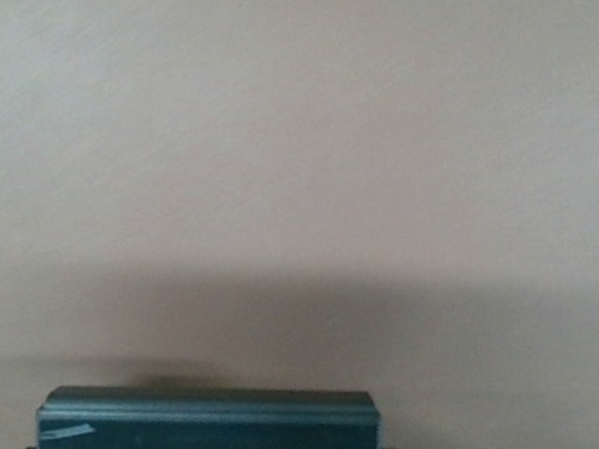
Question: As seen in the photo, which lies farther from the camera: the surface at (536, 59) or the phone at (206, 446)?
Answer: the surface at (536, 59)

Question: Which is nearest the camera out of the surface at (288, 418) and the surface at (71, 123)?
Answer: the surface at (288, 418)

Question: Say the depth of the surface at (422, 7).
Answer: 194 mm

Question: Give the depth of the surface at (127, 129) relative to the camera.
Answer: 183 mm

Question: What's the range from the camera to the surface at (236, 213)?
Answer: 189 mm

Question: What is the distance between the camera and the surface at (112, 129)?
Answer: 183 mm

